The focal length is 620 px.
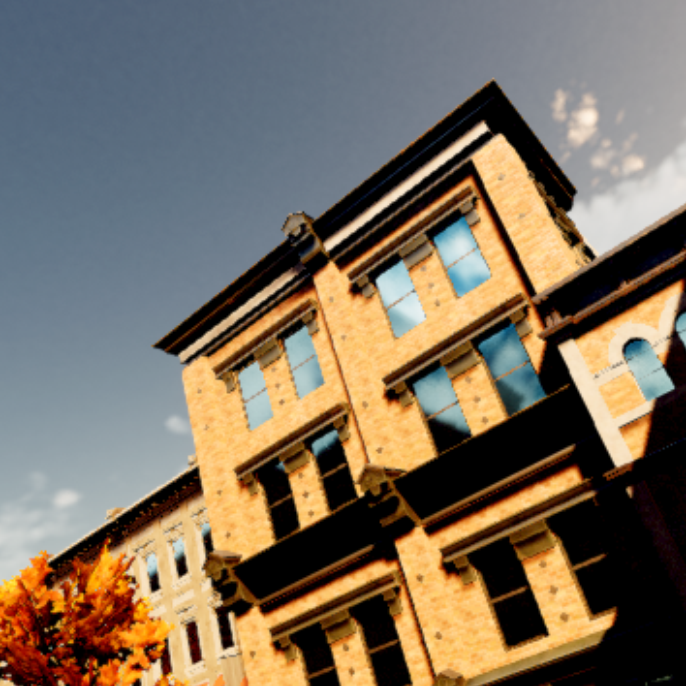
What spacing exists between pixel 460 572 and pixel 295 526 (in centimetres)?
465

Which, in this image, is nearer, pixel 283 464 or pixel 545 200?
pixel 545 200

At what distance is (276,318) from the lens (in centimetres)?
1706

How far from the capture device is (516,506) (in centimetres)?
1159

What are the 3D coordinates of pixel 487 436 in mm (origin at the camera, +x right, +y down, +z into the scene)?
(2815, 1837, 11733)

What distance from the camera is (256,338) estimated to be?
669 inches

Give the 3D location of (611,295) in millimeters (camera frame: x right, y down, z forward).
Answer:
(4754, -845, 10473)

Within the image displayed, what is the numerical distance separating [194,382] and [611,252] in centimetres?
1202

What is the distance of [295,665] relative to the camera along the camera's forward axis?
555 inches

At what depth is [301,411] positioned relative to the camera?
15690mm

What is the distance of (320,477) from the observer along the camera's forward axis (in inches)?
588

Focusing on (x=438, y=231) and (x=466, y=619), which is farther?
(x=438, y=231)

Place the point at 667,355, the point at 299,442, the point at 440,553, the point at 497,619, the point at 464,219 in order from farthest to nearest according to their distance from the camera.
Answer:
the point at 299,442 → the point at 464,219 → the point at 440,553 → the point at 497,619 → the point at 667,355

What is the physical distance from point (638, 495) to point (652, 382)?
6.44 feet

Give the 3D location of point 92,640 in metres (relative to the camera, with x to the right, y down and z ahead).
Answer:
(-5.85, 7.08, 15.45)

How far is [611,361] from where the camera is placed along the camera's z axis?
10384 millimetres

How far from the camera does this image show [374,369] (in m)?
14.6

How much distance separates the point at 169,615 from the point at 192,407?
9.61 meters

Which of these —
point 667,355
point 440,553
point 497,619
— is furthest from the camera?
point 440,553

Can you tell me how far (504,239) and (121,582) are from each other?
12181 millimetres

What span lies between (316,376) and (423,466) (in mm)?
4407

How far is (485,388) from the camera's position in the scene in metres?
12.6

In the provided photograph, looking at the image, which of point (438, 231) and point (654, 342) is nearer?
point (654, 342)
